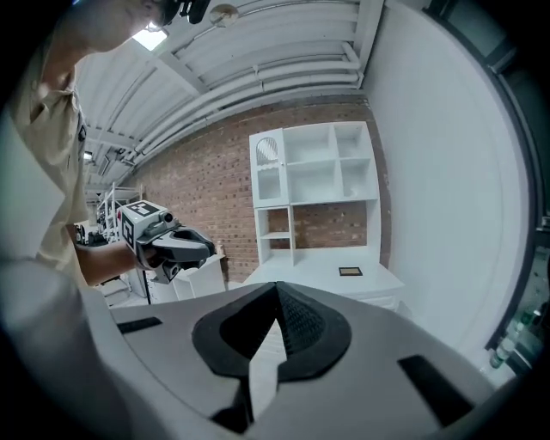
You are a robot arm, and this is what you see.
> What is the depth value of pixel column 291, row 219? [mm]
1080 millimeters
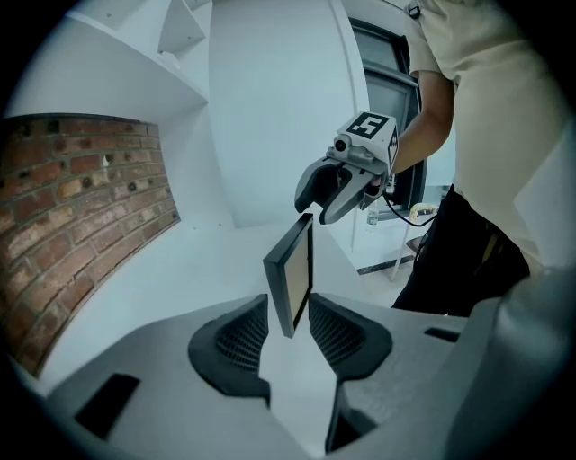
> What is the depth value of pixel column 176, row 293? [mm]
248 millimeters
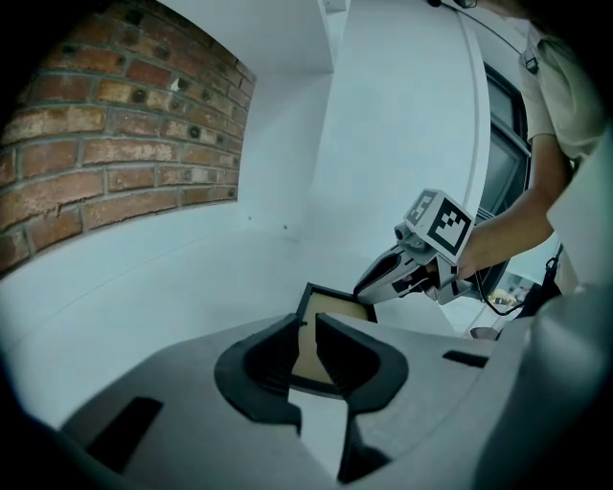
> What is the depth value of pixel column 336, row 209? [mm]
422 millimeters
